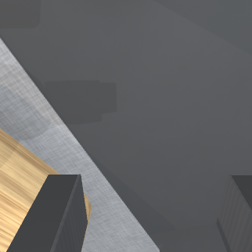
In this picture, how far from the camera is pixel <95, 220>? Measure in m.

0.286 m

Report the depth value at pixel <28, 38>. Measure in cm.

18.6 cm

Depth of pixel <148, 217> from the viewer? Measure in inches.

11.0 in

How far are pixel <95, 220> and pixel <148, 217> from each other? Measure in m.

0.069 m

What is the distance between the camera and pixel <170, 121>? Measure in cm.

21.3 cm

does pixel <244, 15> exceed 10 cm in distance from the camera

yes

